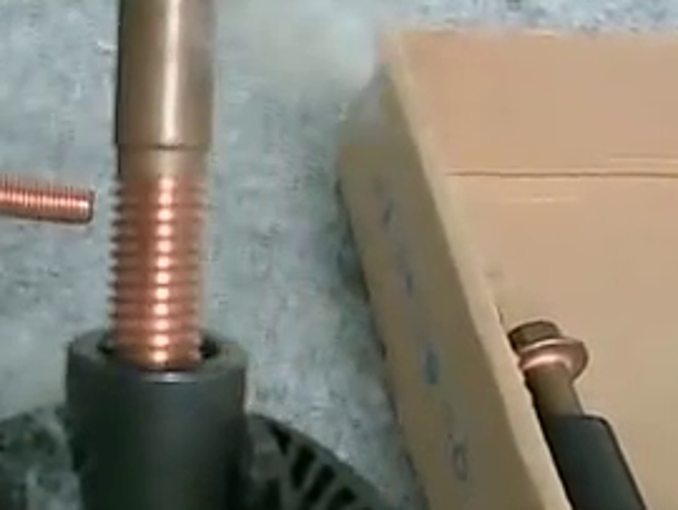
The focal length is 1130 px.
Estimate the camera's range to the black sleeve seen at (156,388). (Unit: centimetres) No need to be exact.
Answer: 11
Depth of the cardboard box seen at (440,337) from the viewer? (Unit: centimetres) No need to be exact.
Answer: 24
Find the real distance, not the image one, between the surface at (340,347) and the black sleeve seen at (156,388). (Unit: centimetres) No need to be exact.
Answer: 17
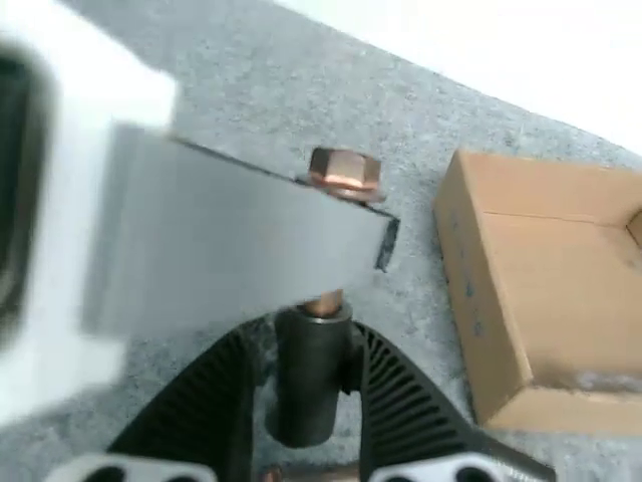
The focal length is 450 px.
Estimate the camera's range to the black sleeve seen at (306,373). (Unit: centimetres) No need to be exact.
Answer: 11
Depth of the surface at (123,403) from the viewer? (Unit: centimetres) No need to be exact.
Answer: 20
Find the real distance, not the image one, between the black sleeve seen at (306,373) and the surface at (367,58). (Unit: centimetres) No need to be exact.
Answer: 42
